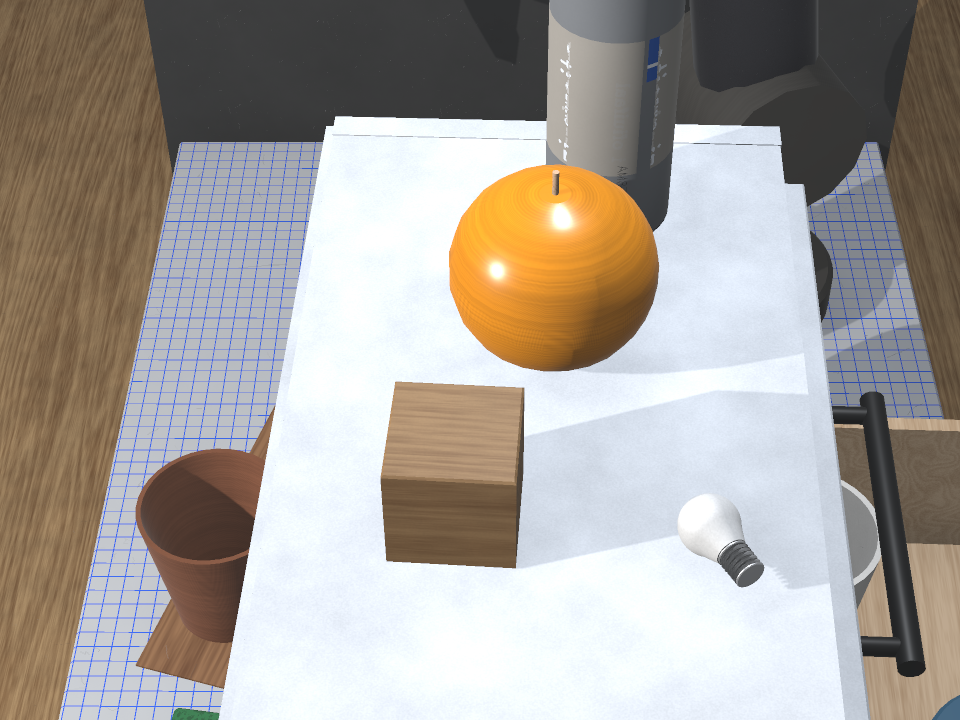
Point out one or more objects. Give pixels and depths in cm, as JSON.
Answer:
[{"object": "bulb", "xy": [719, 536], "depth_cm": 62.2}, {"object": "block", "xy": [453, 474], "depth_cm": 60.6}]

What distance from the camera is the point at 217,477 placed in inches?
43.50

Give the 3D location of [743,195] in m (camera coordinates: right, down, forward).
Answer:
(0.115, -0.072, 0.782)

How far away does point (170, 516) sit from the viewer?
1.101 metres

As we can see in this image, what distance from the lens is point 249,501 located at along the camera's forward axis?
3.648 ft

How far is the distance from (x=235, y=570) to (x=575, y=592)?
0.453 m

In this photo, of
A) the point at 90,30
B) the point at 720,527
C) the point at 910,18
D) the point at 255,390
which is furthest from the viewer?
the point at 90,30

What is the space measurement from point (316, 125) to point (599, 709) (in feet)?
3.054

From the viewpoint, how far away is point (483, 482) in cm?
60.4

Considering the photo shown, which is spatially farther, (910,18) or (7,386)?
(7,386)

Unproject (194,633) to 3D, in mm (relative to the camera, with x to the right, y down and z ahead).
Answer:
(-177, 170, 1110)

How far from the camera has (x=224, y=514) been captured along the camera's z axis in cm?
112.3

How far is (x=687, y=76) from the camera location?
118.8 cm

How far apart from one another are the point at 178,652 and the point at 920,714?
45.7 cm

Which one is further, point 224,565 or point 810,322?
point 224,565

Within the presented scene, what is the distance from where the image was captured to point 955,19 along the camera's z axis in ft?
8.883

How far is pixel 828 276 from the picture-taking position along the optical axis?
4.244ft

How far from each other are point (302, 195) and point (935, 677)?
69.5 cm
